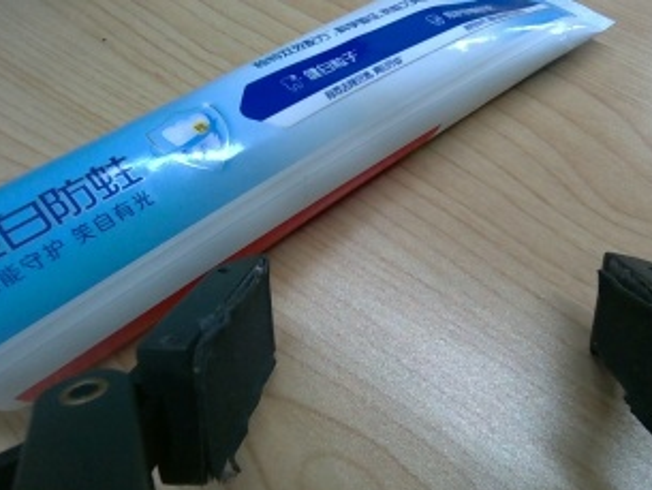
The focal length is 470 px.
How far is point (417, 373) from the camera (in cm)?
10.3
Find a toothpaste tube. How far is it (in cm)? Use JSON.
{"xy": [73, 251], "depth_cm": 8.2}
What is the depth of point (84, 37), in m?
0.162
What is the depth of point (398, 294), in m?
0.113
